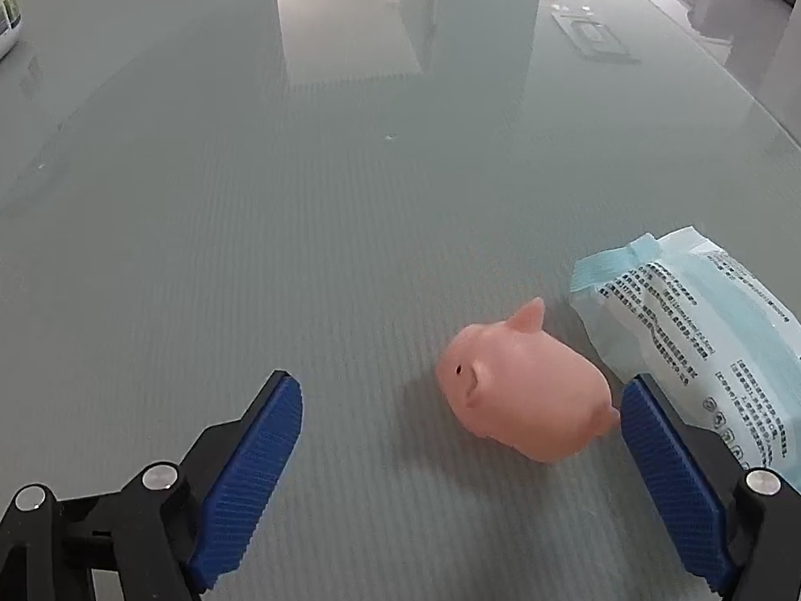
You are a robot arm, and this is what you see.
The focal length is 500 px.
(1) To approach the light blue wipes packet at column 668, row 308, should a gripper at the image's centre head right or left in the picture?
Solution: right
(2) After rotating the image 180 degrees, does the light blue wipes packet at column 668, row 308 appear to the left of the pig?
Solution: yes
